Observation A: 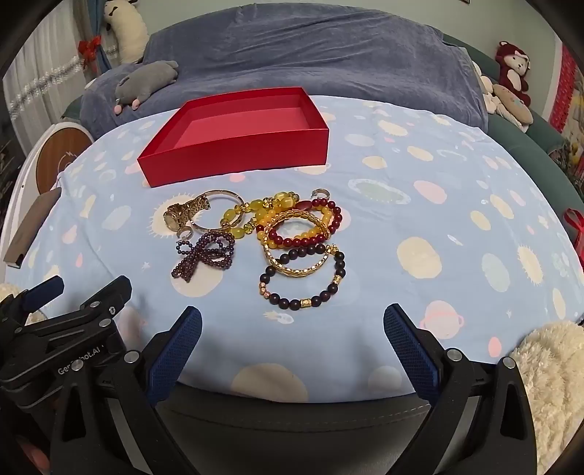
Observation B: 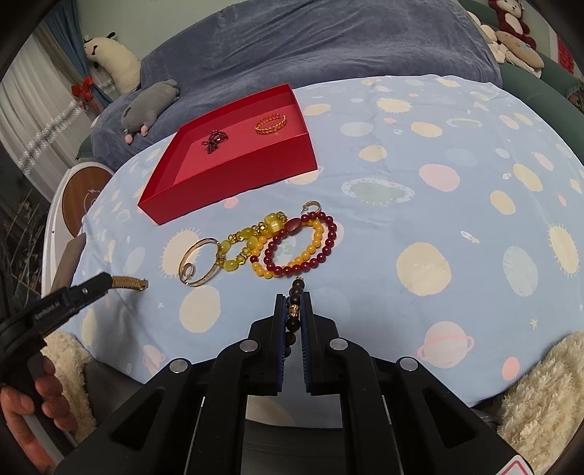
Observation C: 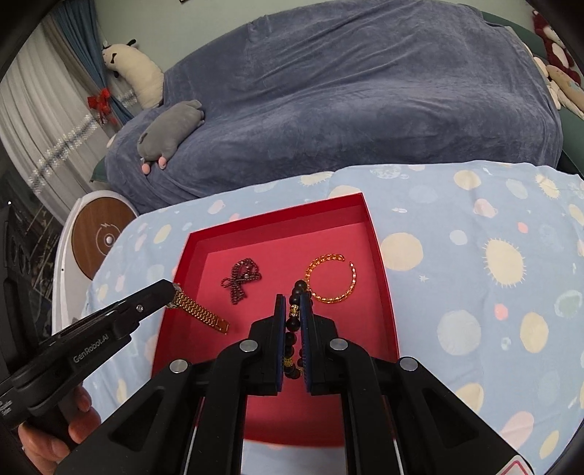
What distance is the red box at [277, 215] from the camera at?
approx. 27.5 cm
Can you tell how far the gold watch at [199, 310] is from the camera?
approx. 19.3 cm
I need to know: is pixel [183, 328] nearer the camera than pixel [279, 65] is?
yes
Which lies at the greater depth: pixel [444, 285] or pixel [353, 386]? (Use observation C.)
pixel [444, 285]
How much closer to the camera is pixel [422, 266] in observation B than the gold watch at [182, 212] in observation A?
5.4 cm
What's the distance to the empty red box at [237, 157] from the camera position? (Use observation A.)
approx. 24.8 cm
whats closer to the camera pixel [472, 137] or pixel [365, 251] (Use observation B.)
pixel [365, 251]
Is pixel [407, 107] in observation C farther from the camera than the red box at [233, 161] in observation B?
yes
